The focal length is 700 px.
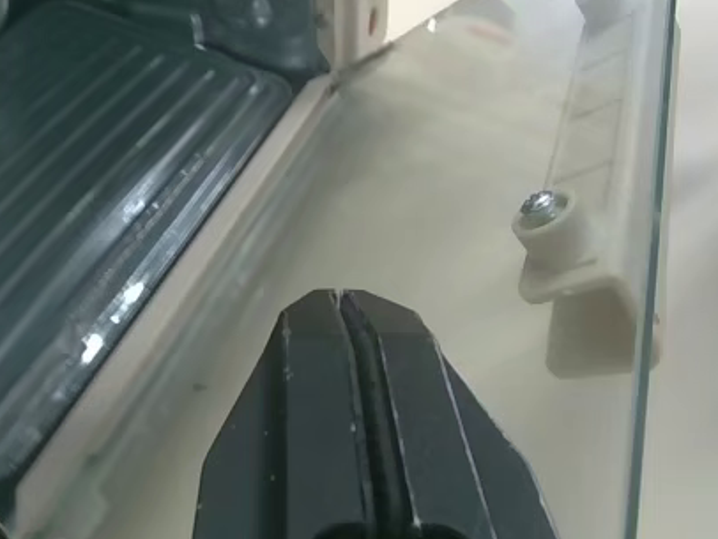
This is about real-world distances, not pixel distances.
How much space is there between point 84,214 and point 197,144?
0.195ft

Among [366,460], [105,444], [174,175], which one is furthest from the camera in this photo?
[174,175]

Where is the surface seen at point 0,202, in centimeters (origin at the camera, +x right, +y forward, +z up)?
(-13.4, 25.0, 2.5)

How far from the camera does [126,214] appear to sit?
9.79 inches

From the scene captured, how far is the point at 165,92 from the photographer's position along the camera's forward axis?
0.31 metres

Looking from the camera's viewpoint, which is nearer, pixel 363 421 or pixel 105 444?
pixel 363 421

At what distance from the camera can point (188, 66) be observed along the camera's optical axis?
325 mm

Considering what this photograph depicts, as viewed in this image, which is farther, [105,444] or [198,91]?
[198,91]

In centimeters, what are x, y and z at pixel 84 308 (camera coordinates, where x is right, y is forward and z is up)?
(-8.8, 21.5, -1.2)

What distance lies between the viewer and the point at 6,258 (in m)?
0.23

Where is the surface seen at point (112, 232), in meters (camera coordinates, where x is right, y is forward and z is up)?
(-0.088, 0.242, 0.013)

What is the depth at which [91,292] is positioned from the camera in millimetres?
220

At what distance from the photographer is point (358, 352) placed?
7.7cm

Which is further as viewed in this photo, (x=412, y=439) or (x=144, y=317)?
(x=144, y=317)

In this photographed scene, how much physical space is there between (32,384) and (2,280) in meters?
0.05

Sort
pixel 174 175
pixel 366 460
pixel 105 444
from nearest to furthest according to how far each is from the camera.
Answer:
pixel 366 460 → pixel 105 444 → pixel 174 175

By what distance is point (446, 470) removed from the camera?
6.3 centimetres

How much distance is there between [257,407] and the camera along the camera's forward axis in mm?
70

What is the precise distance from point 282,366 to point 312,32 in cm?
27.0

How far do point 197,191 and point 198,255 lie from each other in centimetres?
3.9

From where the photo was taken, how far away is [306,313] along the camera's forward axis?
0.272 ft

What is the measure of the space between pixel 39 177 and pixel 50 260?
1.95 inches

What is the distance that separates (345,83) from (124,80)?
10.4cm
